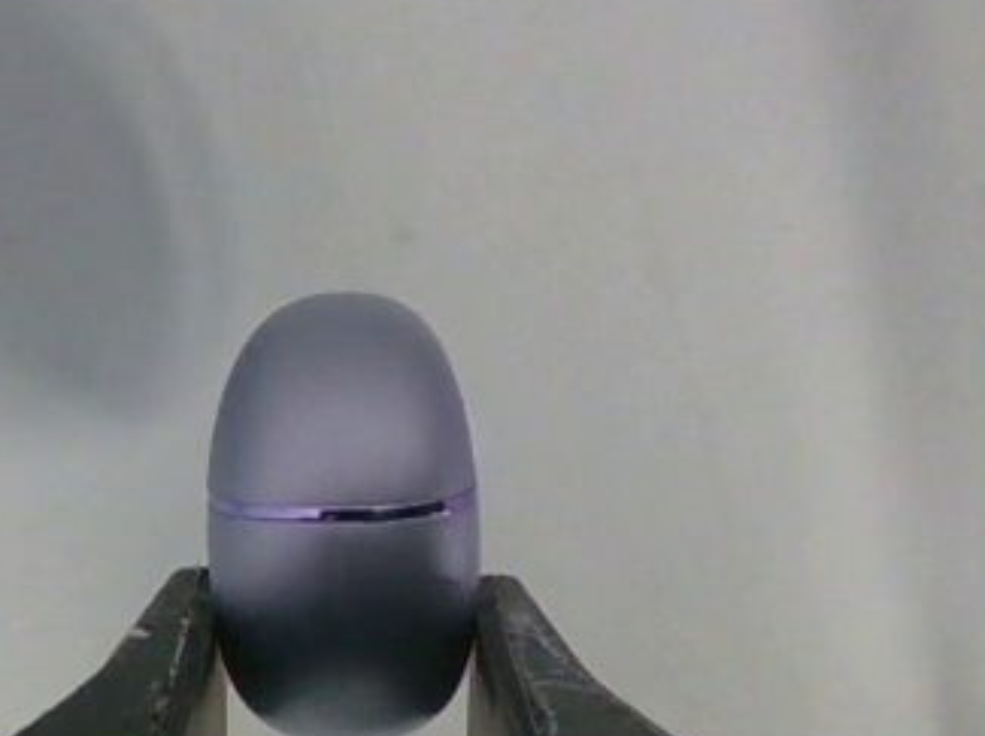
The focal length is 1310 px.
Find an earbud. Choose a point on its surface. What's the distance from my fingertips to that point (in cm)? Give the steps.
Where the fingertips would meet: at (358, 608), depth ≈ 14.9 cm
Earbud: at (340, 431), depth ≈ 12.2 cm
Forward = object depth - fingertip depth = 12.2 - 14.9 = -2.7 cm
Right of the fingertips ≈ -0.1 cm
Down from the fingertips ≈ -2.0 cm
Distance = √(forward² + right² + down²) = √((-2.7)² + (-0.1)² + (-2.0)²) = 3.4 cm
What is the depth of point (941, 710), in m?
0.42
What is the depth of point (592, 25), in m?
0.24
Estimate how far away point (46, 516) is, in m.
0.17
